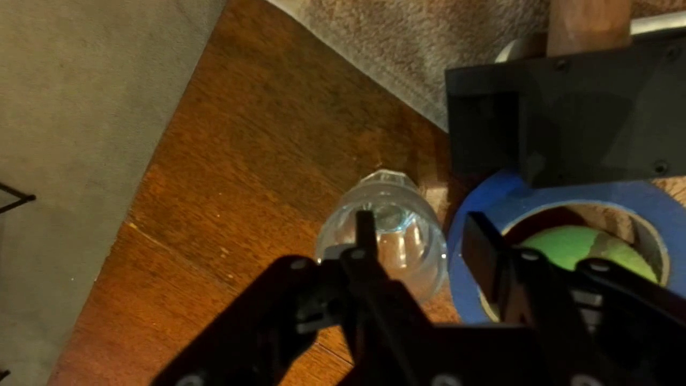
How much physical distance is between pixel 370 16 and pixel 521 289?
13.1 cm

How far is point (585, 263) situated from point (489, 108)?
0.239ft

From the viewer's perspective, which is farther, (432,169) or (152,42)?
(152,42)

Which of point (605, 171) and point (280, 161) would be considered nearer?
point (605, 171)

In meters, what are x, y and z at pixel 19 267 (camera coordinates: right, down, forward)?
(-1.028, 0.229, 1.241)

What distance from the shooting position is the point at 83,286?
1.237 metres

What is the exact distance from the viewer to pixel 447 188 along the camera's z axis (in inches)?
8.06

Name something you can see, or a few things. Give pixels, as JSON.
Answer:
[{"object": "cup", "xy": [402, 242]}, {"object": "blue tape roll", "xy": [462, 269]}]

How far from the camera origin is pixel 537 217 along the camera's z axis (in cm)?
19.7

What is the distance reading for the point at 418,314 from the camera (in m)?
0.091

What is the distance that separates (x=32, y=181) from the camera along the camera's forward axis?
1123 millimetres

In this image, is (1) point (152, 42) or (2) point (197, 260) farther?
(1) point (152, 42)

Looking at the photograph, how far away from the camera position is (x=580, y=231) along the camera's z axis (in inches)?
6.81

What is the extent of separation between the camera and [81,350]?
286 millimetres

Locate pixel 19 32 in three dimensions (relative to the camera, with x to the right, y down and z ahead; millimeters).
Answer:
(-815, -404, 984)

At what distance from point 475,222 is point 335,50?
100 mm

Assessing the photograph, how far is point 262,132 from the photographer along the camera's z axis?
20.9 cm

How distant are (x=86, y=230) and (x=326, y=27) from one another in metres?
1.254
